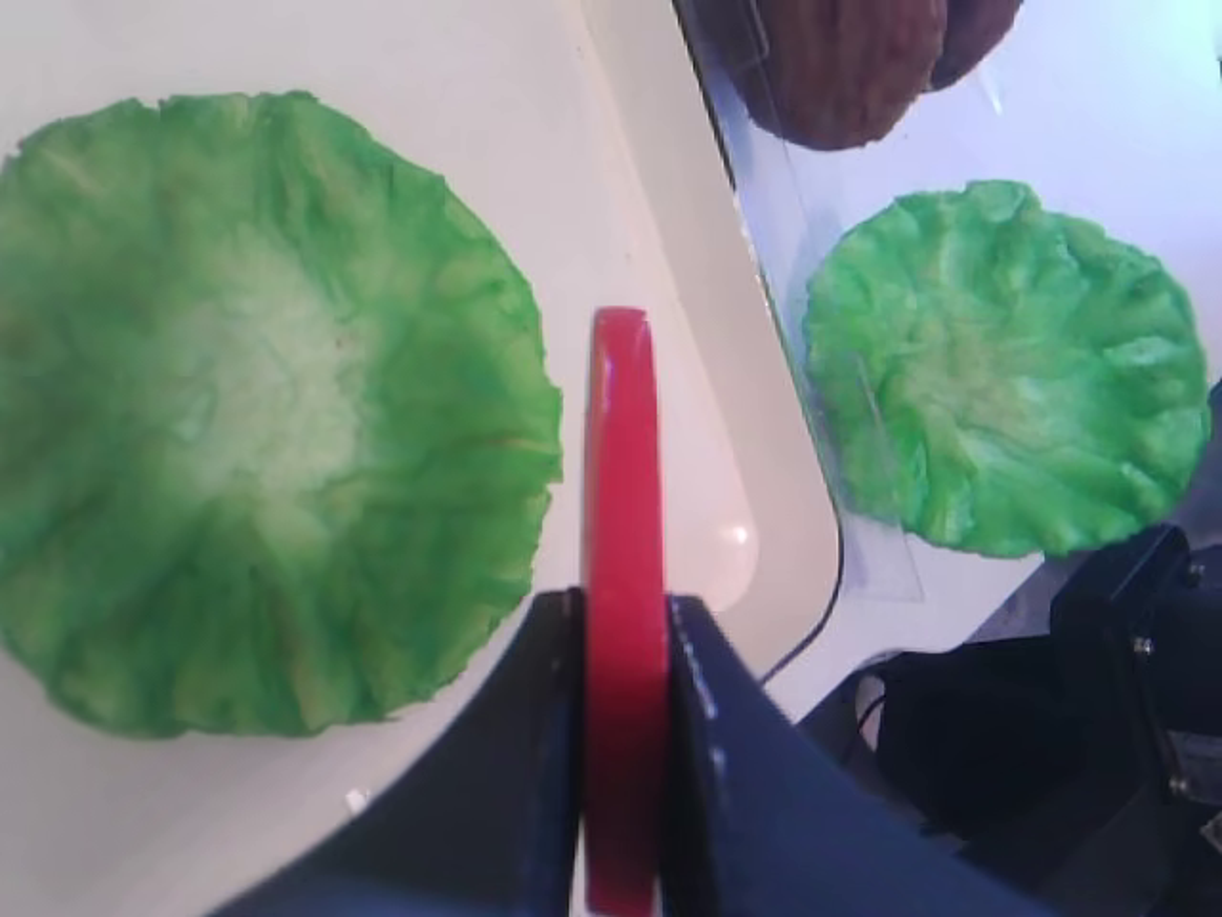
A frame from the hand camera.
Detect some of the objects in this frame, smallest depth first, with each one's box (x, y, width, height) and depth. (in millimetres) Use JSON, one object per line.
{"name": "green lettuce leaf", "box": [0, 94, 561, 642], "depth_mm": 173}
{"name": "brown toy food", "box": [731, 0, 216, 151], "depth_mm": 240}
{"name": "white tray", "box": [0, 0, 840, 917], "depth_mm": 252}
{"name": "green lettuce leaf", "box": [804, 181, 407, 375], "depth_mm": 289}

